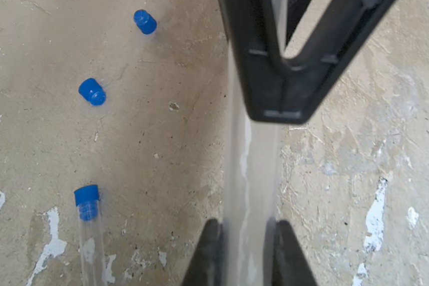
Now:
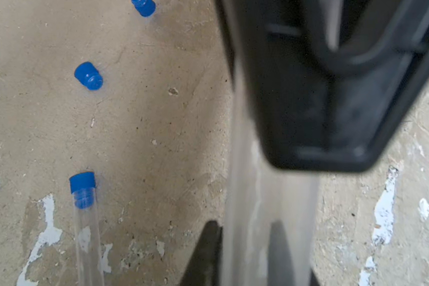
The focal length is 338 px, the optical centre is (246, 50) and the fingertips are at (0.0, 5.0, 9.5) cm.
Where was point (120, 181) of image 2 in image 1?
[123, 193]
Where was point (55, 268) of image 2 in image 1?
[60, 279]
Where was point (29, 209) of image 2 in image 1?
[34, 221]
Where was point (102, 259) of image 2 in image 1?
[106, 270]
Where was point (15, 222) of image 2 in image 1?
[20, 235]
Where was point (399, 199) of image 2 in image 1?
[389, 208]
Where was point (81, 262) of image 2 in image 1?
[85, 273]
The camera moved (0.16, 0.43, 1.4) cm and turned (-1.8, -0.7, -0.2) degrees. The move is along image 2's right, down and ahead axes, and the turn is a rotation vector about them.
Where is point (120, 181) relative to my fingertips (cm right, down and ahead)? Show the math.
Same point in image 1: (123, 193)
Lens distortion: small
Corrected for the turn = (123, 193) rotated by (1.8, 0.7, 0.2) degrees = (129, 180)
Parallax in x = 129 − 120 = 9 px, too small to triangulate
Depth by eye ≈ 24.4 cm
Right of the camera ≈ -9.1 cm
Down from the camera ≈ 8.9 cm
From the fingertips = (right, down, depth) − fingertips = (-9.1, 8.9, 24.4) − (0.0, 5.0, 9.5) = (-9.1, 3.9, 14.9) cm
Would closing now pinch that exact spot? no
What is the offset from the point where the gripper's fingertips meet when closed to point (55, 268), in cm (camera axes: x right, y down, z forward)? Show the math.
Same point in image 1: (60, 279)
Lens distortion: small
Corrected for the turn = (60, 279) rotated by (1.8, 0.7, 0.2) degrees = (68, 262)
Parallax in x = 68 − 55 = 13 px
Pixels from centre = 68 − 246 = -178 px
Depth = (focal length × move right − pixels from centre × move ahead) ÷ parallax = (338 × 0.16 − (-178) × 1.4) ÷ 13 = (54.08 − (-249.2)) ÷ 13 = 303.28 ÷ 13 = 23.3 cm
Right of the camera ≈ -13.3 cm
Down from the camera ≈ 14.2 cm
From the fingertips = (right, down, depth) − fingertips = (-13.3, 14.2, 23.3) − (0.0, 5.0, 9.5) = (-13.3, 9.2, 13.8) cm
Would closing now pinch that exact spot? no
